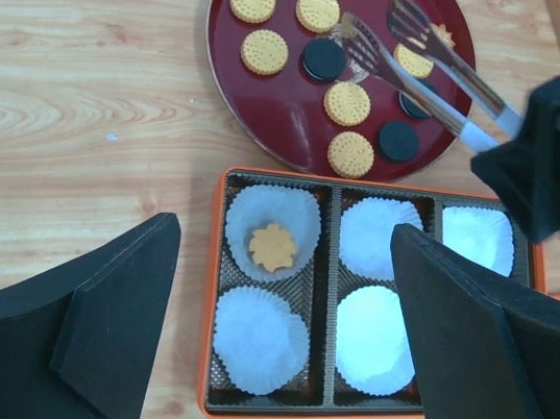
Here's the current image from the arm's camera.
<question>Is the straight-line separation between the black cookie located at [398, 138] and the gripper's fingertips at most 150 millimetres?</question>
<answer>No.</answer>
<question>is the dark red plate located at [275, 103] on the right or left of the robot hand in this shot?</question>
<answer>left</answer>
